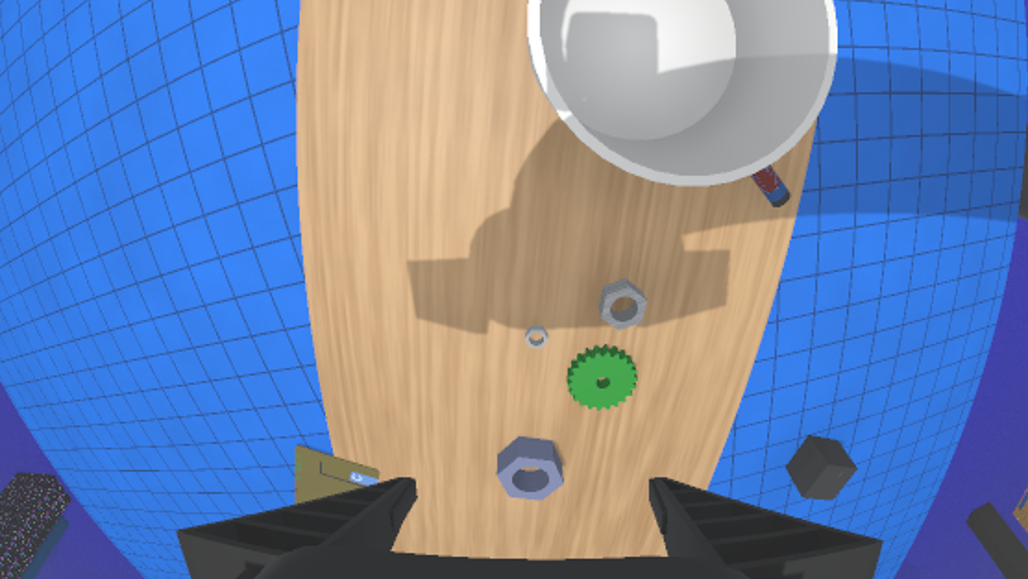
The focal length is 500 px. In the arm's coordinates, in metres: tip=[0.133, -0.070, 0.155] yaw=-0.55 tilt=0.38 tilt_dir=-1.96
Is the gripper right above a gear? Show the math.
Gear: at (607, 369)
Spot straight below the gripper: (527, 313)
Error right in the image: about 0.037 m
Error up in the image: about -0.028 m
Image right, in the arm's axes = (cos(yaw), sin(yaw)) = (cos(-0.55), sin(-0.55)) = (0.853, -0.523)
Image up, in the arm's axes = (-sin(yaw), cos(yaw)) = (0.523, 0.853)
Move = error right * image right + error up * image up = 0.037 * (0.853, -0.523) + (-0.028) * (0.523, 0.853) = (0.017, -0.043) m
Goal = tip + move = (0.133, -0.070) + (0.017, -0.043) = (0.150, -0.113) m
Length of the move = sqrt(0.017^2 + (-0.043)^2) = 0.046 m
Lined up (within 0.02 m)? 0.046 >= 0.02, so no
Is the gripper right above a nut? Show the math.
Nut: at (537, 343)
Spot straight below the gripper: (527, 313)
Error right in the image: about 0.004 m
Error up in the image: about -0.014 m
Image right, in the arm's axes = (cos(yaw), sin(yaw)) = (cos(-0.55), sin(-0.55)) = (0.853, -0.523)
Image up, in the arm's axes = (-sin(yaw), cos(yaw)) = (0.523, 0.853)
Move = error right * image right + error up * image up = 0.004 * (0.853, -0.523) + (-0.014) * (0.523, 0.853) = (-0.004, -0.014) m
Goal = tip + move = (0.133, -0.070) + (-0.004, -0.014) = (0.129, -0.084) m
Length of the move = sqrt((-0.004)^2 + (-0.014)^2) = 0.015 m
Lined up (within 0.02 m)? 0.015 < 0.02, so yes
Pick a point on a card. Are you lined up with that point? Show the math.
Card: at (328, 474)
Spot straight below the gripper: (527, 313)
Error right in the image: about -0.129 m
Error up in the image: about -0.105 m
Image right, in the arm's axes = (cos(yaw), sin(yaw)) = (cos(-0.55), sin(-0.55)) = (0.853, -0.523)
Image up, in the arm's axes = (-sin(yaw), cos(yaw)) = (0.523, 0.853)
Move = error right * image right + error up * image up = -0.129 * (0.853, -0.523) + (-0.105) * (0.523, 0.853) = (-0.165, -0.022) m
Goal = tip + move = (0.133, -0.070) + (-0.165, -0.022) = (-0.032, -0.092) m
Length of the move = sqrt((-0.165)^2 + (-0.022)^2) = 0.166 m
Lined up (within 0.02 m)? 0.166 >= 0.02, so no
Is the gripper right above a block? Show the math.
Block: at (819, 468)
Spot straight below the gripper: (527, 313)
Error right in the image: about 0.171 m
Error up in the image: about -0.104 m
Image right, in the arm's axes = (cos(yaw), sin(yaw)) = (cos(-0.55), sin(-0.55)) = (0.853, -0.523)
Image up, in the arm's axes = (-sin(yaw), cos(yaw)) = (0.523, 0.853)
Move = error right * image right + error up * image up = 0.171 * (0.853, -0.523) + (-0.104) * (0.523, 0.853) = (0.091, -0.178) m
Goal = tip + move = (0.133, -0.070) + (0.091, -0.178) = (0.224, -0.248) m
Length of the move = sqrt(0.091^2 + (-0.178)^2) = 0.200 m
Lined up (within 0.02 m)? 0.200 >= 0.02, so no
